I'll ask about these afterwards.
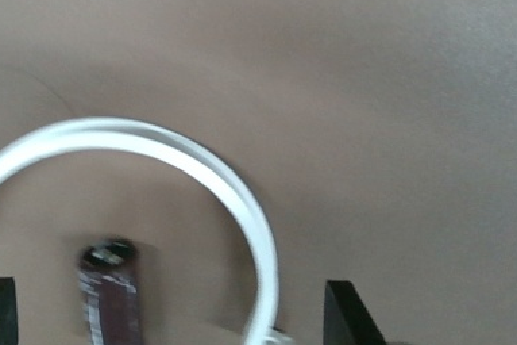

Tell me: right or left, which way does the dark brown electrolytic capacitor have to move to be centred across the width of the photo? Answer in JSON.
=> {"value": "right"}
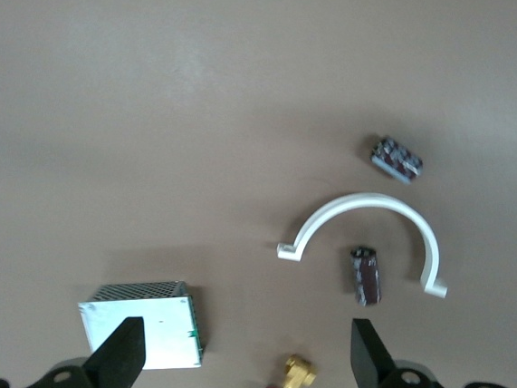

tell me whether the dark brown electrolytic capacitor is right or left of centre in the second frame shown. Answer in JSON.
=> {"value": "right"}
